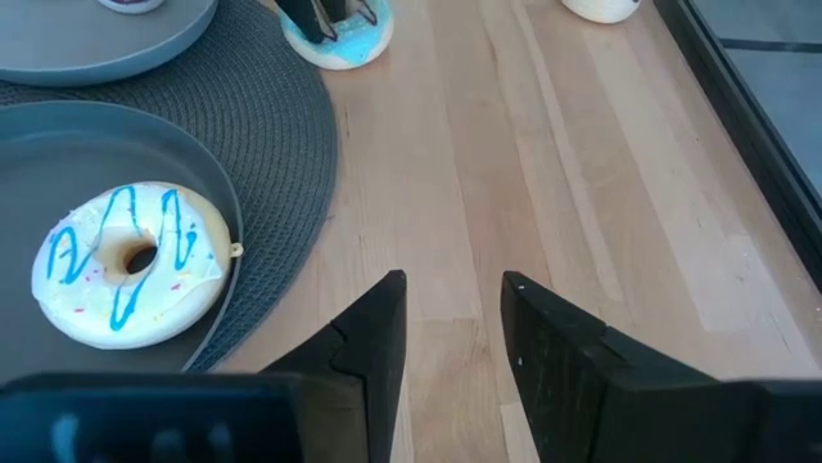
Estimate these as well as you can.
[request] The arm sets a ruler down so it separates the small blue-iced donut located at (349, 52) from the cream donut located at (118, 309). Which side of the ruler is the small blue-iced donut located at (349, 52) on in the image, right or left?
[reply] right
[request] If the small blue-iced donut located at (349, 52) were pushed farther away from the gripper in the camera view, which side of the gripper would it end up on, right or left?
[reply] left
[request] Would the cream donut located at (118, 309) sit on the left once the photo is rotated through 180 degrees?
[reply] no
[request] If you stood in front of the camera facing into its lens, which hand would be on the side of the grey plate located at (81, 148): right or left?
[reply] right
